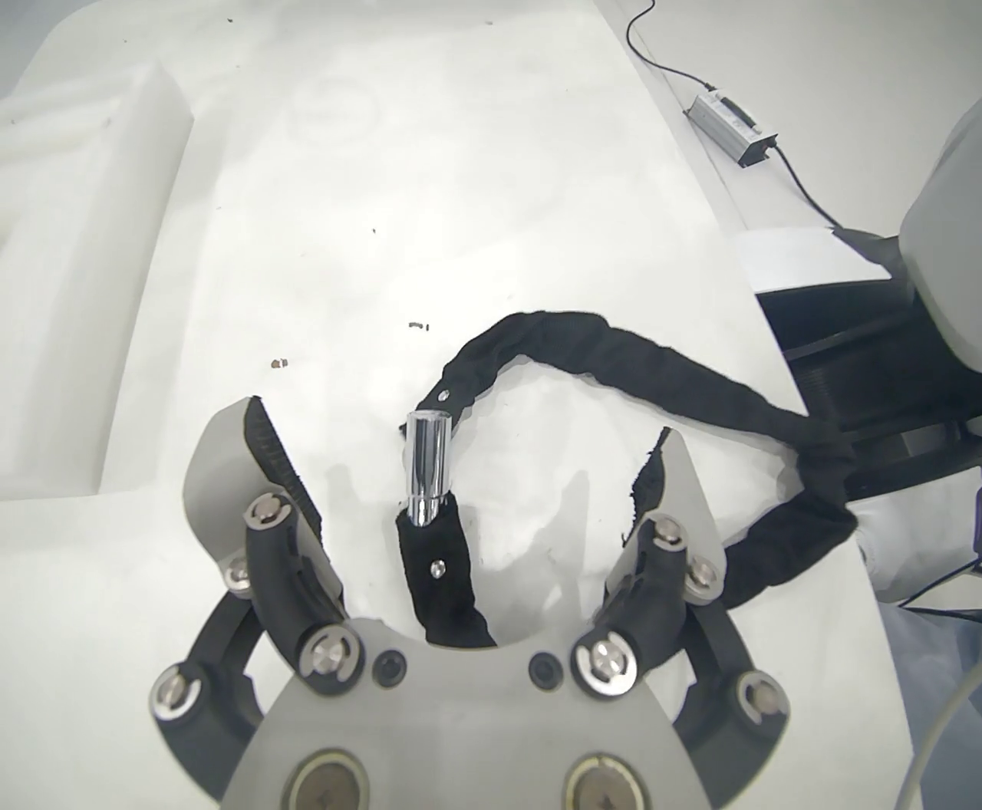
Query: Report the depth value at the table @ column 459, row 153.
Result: 25.7 cm
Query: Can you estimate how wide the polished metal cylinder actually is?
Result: 1.8 cm
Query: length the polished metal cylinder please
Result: 4.9 cm
